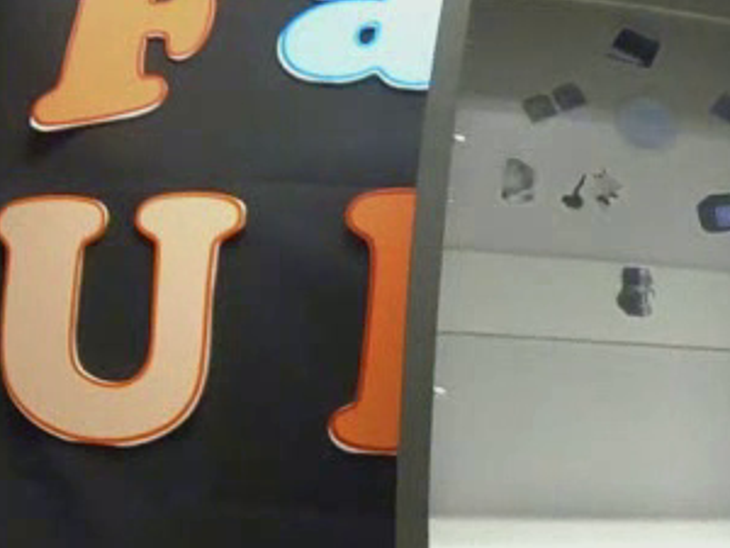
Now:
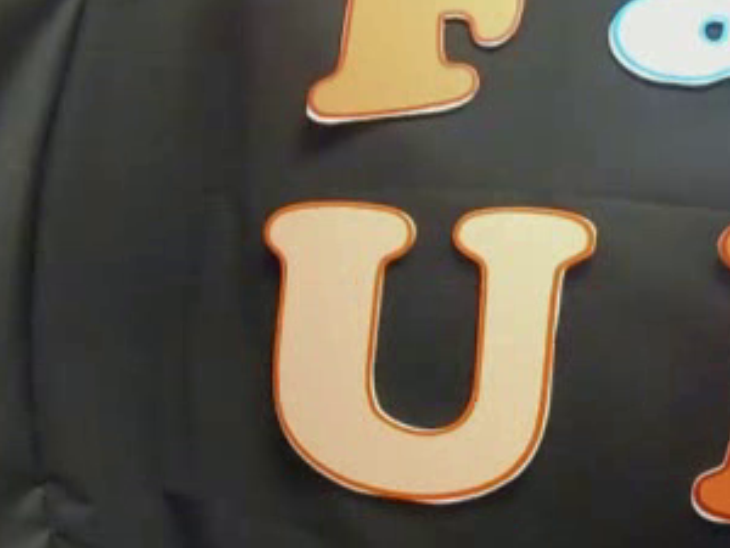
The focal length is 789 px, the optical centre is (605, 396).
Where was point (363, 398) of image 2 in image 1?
[68, 359]
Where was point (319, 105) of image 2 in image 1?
[41, 116]
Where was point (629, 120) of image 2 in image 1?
[285, 115]
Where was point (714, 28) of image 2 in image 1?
[367, 32]
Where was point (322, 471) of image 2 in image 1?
[37, 423]
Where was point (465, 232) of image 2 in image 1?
[145, 216]
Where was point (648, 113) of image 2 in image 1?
[301, 108]
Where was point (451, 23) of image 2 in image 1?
[151, 41]
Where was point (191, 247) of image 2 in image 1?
out of view
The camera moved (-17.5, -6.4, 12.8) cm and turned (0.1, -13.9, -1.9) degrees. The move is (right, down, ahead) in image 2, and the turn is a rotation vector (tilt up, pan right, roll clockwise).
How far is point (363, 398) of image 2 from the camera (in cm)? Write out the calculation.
Same point in image 1: (68, 359)
Lens distortion: too large to triangulate
Depth: about 70.8 cm
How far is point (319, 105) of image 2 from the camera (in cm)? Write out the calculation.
Same point in image 1: (41, 116)
Lens distortion: too large to triangulate
Depth: about 70.8 cm
